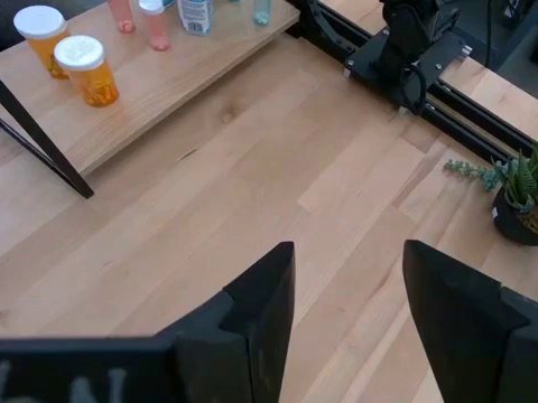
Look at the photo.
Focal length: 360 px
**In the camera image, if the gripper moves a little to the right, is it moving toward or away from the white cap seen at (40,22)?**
away from

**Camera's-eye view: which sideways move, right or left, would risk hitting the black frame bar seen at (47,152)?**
left

